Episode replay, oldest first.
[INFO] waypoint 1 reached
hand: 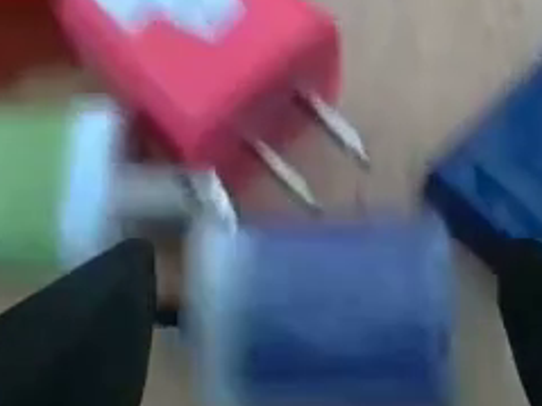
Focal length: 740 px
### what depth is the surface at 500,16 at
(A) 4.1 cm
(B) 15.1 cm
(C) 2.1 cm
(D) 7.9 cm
(B)

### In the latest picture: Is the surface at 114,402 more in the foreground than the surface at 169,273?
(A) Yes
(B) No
(A)

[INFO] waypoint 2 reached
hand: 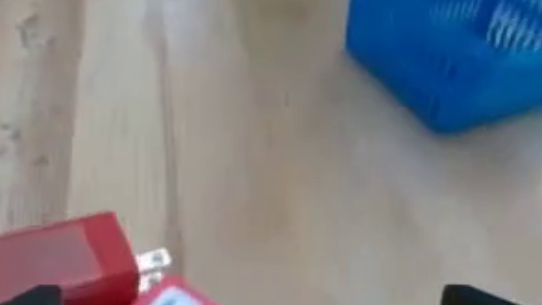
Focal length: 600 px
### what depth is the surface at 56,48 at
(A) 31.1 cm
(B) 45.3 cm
(A)

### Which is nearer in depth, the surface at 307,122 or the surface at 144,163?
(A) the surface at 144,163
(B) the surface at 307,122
(A)

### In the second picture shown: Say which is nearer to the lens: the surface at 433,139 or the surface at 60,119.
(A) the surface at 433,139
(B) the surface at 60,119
(B)

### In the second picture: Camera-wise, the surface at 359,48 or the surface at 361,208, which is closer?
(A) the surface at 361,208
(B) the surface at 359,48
(A)

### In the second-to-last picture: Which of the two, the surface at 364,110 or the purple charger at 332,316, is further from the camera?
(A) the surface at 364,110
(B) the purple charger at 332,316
(A)

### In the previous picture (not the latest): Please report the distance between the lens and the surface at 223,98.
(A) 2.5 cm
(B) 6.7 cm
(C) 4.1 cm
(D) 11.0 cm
(D)

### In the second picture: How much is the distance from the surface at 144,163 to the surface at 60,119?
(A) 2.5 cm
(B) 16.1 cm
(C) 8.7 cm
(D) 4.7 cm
(D)

